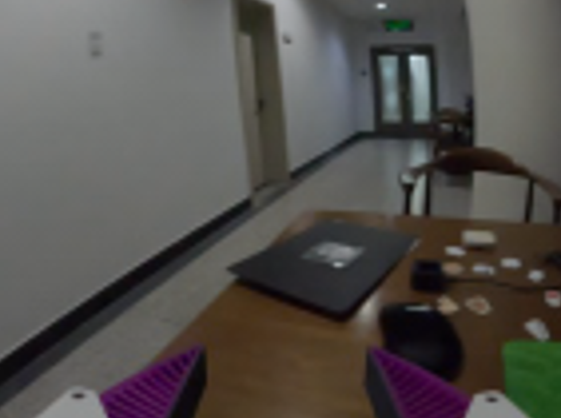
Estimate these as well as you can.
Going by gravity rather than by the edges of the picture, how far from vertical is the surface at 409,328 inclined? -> 16°
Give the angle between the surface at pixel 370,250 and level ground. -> 2°
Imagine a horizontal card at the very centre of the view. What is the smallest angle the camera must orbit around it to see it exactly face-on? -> 73°
